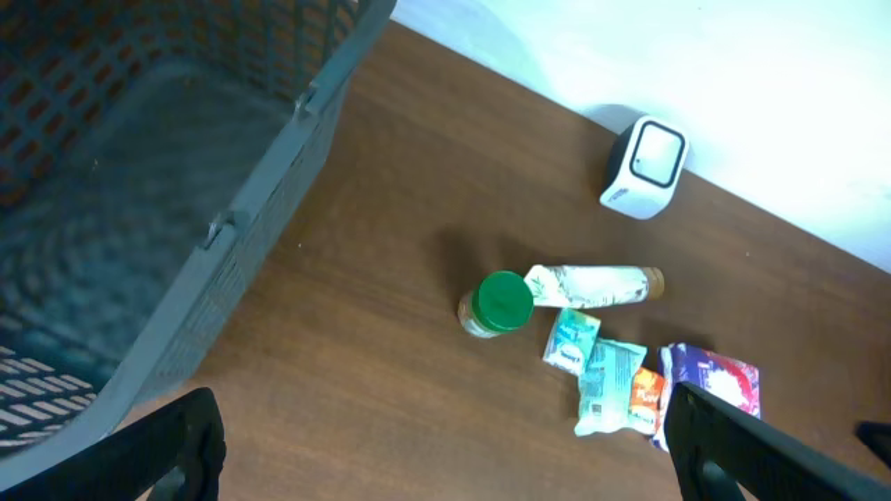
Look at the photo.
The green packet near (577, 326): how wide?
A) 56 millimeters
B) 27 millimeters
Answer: A
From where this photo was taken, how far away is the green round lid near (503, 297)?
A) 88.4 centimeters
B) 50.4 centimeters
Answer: B
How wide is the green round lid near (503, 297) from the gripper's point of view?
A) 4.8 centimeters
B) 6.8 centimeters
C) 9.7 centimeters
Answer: B
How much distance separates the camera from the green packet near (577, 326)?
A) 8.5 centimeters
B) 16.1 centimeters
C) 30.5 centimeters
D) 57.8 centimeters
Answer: D
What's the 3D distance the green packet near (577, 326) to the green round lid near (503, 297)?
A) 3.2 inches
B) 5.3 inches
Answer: B
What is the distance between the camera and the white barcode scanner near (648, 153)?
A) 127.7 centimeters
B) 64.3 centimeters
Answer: B
